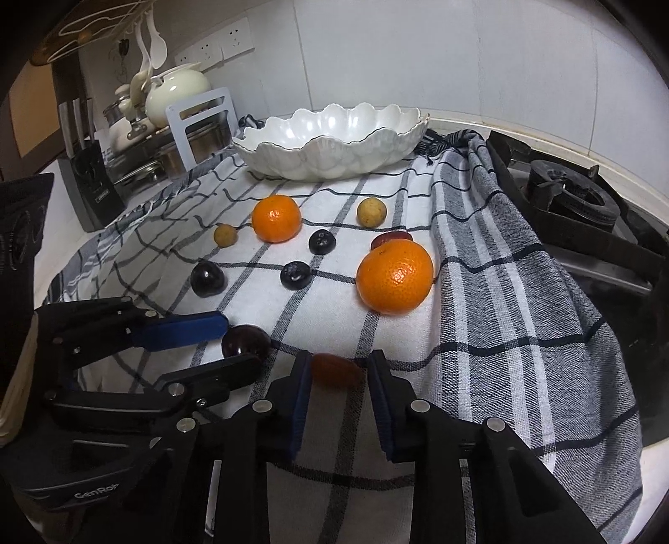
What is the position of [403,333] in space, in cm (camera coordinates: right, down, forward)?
(3.8, 2.7, 14.5)

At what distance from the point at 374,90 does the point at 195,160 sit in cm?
37.2

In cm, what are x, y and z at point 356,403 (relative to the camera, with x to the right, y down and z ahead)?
(0.9, 5.9, 12.1)

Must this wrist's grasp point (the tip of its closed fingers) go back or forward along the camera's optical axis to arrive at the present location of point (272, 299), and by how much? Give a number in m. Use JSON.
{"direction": "forward", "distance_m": 0.049}

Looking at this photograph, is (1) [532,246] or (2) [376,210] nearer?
(1) [532,246]

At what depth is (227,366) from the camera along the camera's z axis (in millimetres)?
106

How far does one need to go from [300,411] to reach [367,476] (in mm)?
52

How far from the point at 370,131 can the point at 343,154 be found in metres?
0.216

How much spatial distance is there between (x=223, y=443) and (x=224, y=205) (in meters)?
0.306

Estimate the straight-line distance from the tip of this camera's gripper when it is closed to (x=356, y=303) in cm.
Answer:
4.7

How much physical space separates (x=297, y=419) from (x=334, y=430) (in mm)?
46

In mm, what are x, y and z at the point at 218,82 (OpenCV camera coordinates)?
(-290, -494, 421)

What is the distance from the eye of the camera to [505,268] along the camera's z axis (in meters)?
0.147

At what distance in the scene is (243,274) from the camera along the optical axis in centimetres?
20.1

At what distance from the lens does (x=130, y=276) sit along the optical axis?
0.231 meters

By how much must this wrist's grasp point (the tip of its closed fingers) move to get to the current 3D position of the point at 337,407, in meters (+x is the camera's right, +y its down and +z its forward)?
(-0.002, 0.024, -0.008)

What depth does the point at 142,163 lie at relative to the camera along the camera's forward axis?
18.10 inches

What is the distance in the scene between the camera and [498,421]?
6.4 centimetres

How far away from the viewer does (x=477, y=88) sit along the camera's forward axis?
0.307 meters

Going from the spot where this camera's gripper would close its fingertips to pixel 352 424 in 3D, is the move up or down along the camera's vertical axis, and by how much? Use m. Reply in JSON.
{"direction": "down", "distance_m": 0.031}

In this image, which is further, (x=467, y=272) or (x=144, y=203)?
(x=144, y=203)

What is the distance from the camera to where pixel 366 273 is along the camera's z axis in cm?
14.6

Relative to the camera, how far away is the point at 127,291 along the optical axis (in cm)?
21.3

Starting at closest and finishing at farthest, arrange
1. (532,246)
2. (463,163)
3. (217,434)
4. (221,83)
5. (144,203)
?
(217,434) < (532,246) < (463,163) < (144,203) < (221,83)

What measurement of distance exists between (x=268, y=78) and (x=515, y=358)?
620 mm

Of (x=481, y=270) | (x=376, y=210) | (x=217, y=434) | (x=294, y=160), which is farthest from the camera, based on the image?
(x=294, y=160)

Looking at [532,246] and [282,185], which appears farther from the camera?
[282,185]
